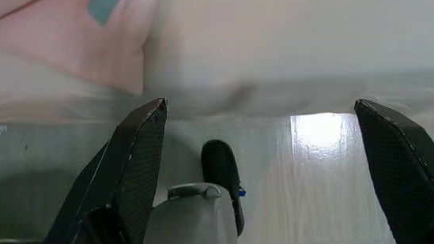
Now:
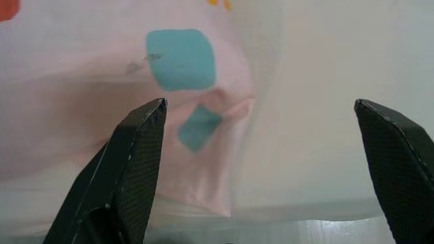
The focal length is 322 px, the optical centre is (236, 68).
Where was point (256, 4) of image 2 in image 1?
out of view
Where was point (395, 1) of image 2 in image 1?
out of view
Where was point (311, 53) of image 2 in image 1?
out of view
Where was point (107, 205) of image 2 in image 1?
on the gripper
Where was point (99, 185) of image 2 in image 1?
on the gripper
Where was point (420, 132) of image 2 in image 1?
on the gripper
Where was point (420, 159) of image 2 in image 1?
on the gripper
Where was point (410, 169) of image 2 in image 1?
on the gripper
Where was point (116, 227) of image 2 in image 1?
on the gripper
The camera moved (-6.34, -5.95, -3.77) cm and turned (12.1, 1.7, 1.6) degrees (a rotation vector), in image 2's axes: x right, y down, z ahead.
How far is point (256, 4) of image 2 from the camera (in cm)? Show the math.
Match in image 1: out of view, so can't triangulate
Depth by eye: about 36.0 cm
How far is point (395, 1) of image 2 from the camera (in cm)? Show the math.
Match in image 1: out of view, so can't triangulate
Depth by eye: about 36.1 cm
